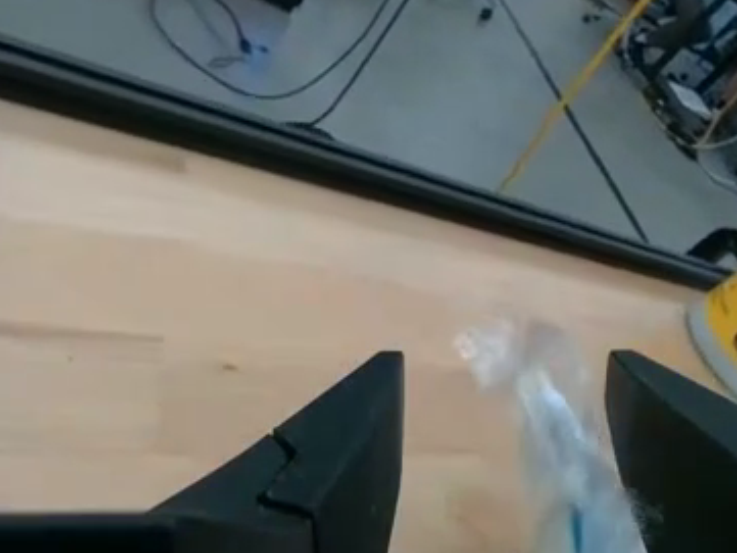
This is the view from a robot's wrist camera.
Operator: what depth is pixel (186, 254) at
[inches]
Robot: 12 inches.
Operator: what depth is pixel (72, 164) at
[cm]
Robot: 29 centimetres.
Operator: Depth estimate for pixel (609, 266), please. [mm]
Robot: 504 millimetres.
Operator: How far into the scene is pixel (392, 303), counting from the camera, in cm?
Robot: 34 centimetres.
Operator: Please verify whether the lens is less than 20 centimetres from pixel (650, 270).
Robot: No.
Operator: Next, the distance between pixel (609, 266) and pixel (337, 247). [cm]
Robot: 26 centimetres.
